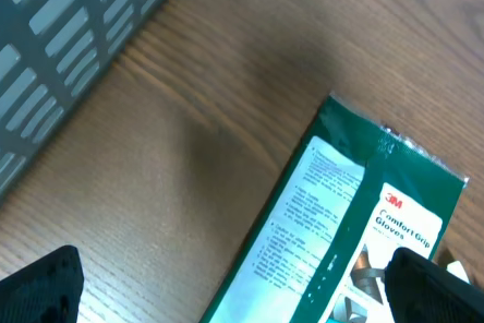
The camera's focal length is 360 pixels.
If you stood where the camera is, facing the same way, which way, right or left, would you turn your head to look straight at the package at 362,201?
Right
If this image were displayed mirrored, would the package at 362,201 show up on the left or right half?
Left
